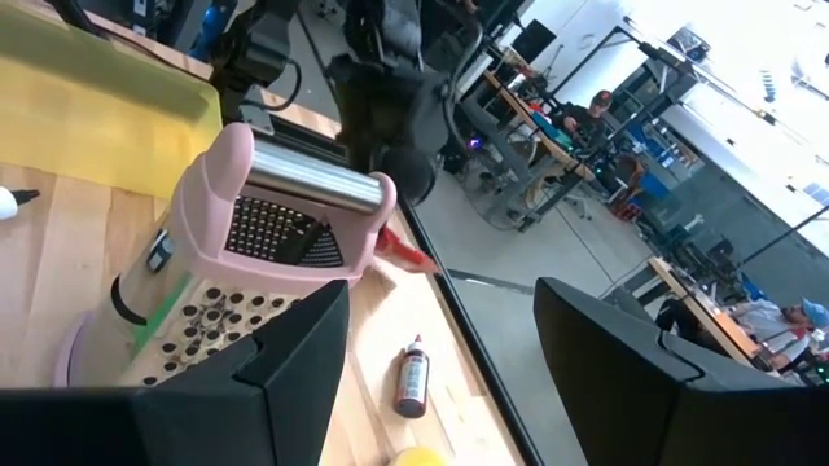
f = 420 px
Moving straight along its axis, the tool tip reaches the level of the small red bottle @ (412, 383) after 0.304 meters.
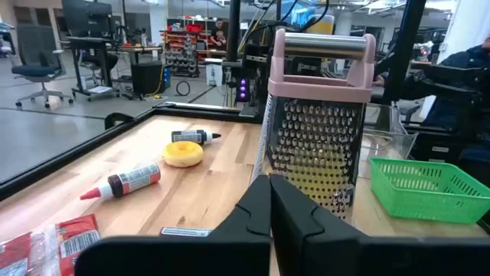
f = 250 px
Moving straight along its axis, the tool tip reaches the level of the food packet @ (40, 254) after 0.112 meters.
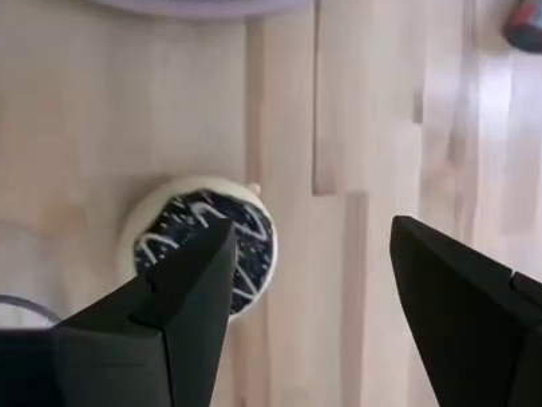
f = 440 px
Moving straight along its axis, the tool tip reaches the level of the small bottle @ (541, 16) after 0.222 meters.
